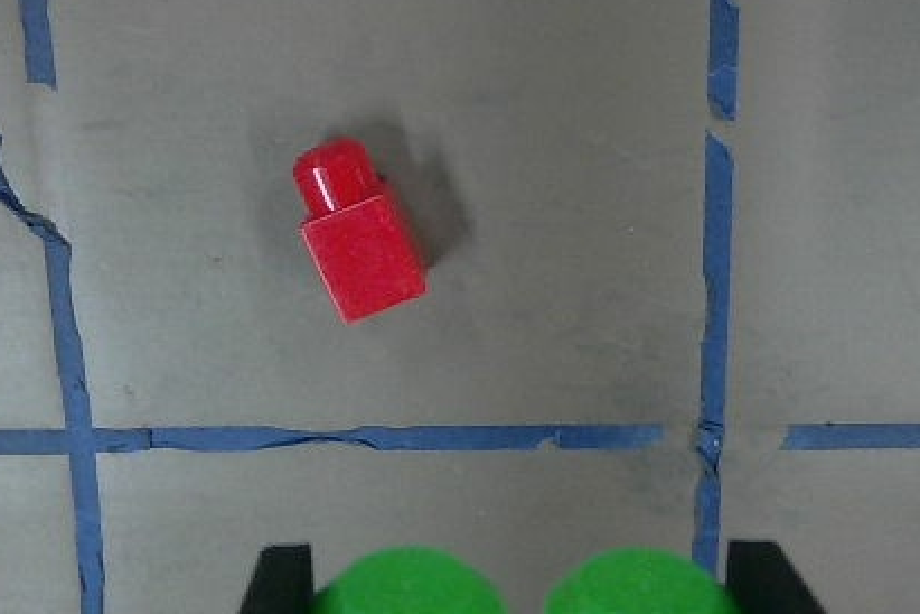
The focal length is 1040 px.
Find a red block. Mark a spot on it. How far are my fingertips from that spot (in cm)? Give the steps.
Where the fingertips would meet: pixel (517, 594), depth: about 16.0 cm
Red block: pixel (354, 231), depth: about 34.3 cm
Forward = object depth - fingertip depth = 34.3 - 16.0 = 18.3 cm
Right of the fingertips: about -4.0 cm
Down from the fingertips: about -5.4 cm
Total distance = sqrt(forward^2 + right^2 + down^2) = sqrt(18.3^2 + (-4.0)^2 + (-5.4)^2) = 19.5 cm
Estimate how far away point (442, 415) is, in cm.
39.0
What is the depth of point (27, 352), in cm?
38.7
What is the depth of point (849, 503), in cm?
39.5
